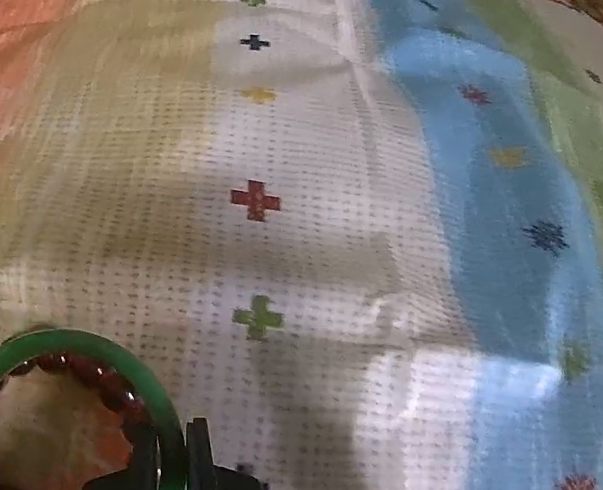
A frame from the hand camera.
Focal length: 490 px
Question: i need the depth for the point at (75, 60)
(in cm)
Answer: 22.5 centimetres.

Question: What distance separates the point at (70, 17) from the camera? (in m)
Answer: 0.248 metres.

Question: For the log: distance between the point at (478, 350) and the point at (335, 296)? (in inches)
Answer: 2.3 inches.

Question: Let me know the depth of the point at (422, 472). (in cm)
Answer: 14.9 centimetres.

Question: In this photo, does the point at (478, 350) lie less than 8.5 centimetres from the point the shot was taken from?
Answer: No.

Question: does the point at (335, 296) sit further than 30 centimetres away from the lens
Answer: No.

